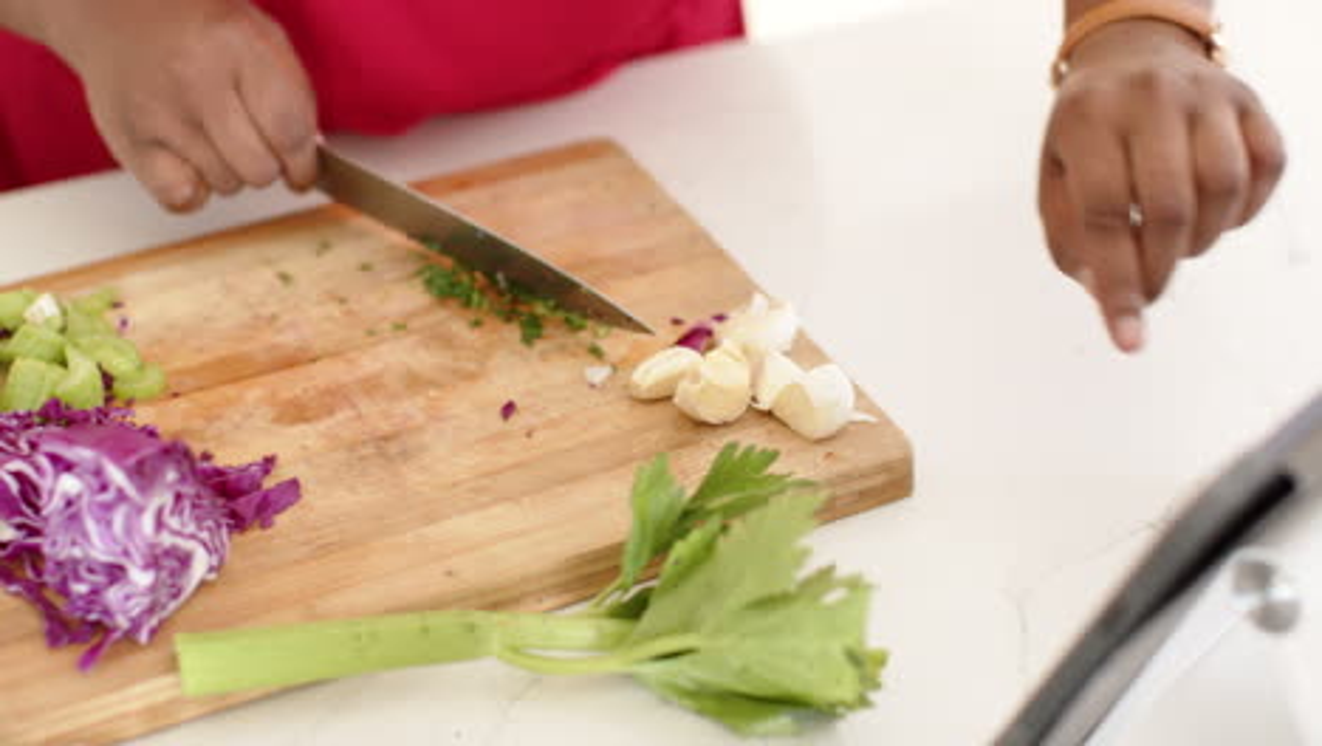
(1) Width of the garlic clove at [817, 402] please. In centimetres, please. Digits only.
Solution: 2.8
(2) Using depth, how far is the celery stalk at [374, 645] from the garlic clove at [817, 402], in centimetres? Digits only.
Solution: 22.0
